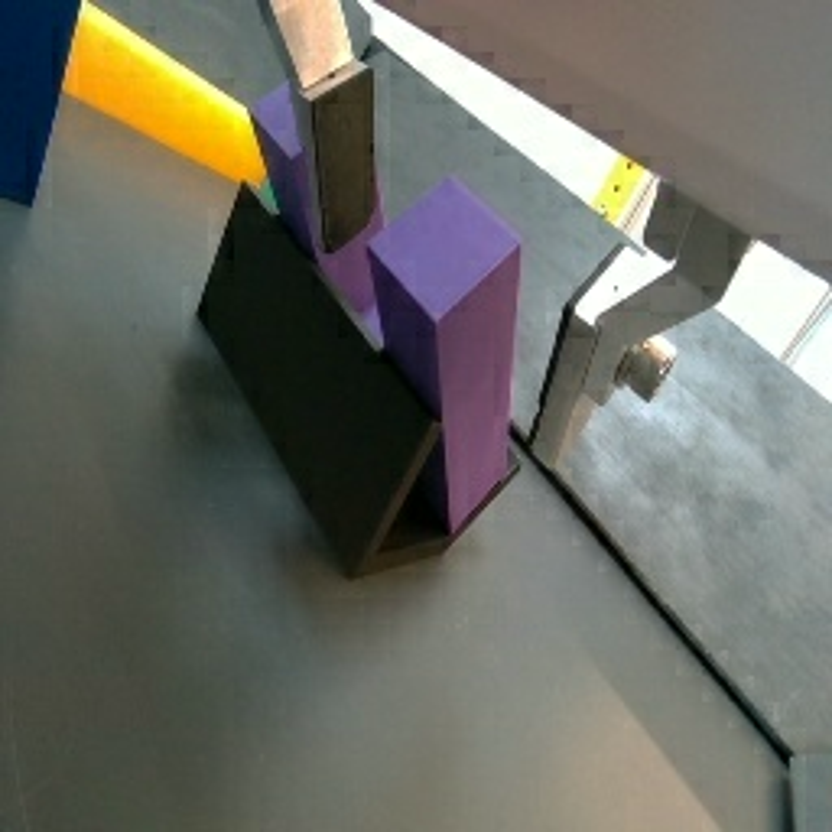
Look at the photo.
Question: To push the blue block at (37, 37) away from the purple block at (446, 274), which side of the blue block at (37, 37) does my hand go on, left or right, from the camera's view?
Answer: Right.

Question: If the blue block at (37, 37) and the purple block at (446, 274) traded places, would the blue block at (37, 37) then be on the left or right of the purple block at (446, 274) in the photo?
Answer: Right.

